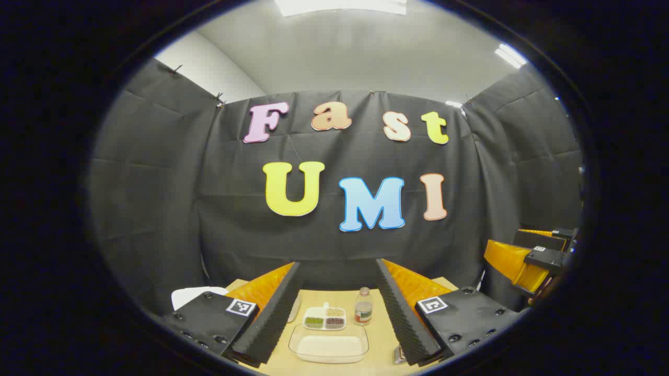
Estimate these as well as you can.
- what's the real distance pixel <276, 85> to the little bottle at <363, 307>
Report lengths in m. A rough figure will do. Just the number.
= 3.0
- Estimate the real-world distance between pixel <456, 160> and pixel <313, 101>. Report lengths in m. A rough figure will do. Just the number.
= 1.0
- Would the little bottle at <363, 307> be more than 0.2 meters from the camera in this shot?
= Yes
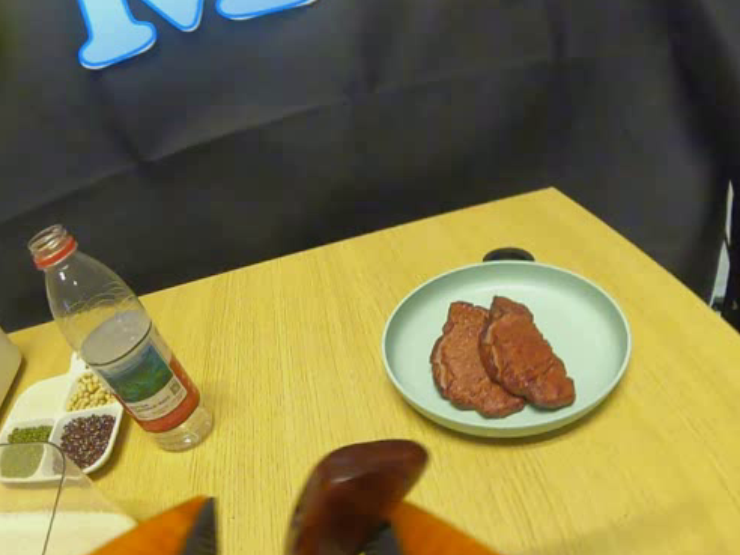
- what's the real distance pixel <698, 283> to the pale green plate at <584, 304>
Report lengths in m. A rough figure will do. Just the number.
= 0.6
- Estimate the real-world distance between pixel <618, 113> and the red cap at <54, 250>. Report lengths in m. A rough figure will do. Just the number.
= 0.8
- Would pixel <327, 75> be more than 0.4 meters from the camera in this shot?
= Yes
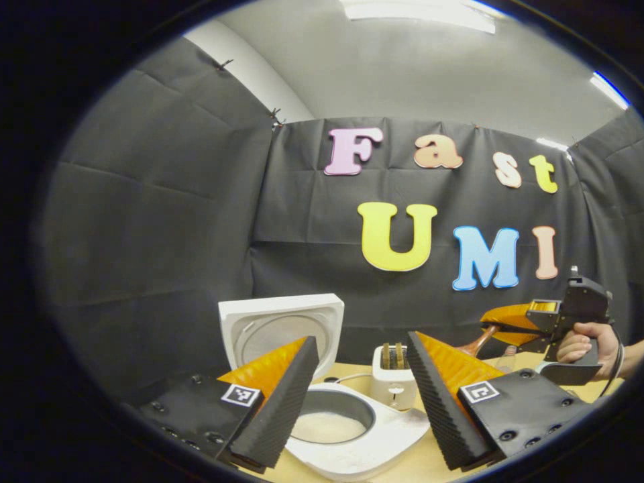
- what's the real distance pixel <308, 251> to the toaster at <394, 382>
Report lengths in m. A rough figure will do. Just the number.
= 0.7
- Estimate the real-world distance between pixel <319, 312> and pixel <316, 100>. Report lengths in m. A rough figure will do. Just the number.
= 2.7
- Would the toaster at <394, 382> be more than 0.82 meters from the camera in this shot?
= No
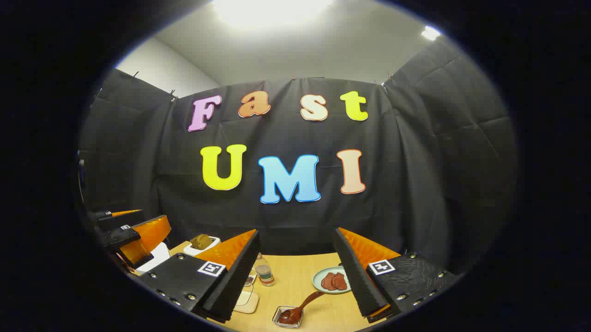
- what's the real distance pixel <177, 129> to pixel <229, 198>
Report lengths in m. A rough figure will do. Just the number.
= 0.7
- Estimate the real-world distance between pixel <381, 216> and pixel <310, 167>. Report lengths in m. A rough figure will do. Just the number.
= 0.6
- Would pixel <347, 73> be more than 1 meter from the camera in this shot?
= Yes
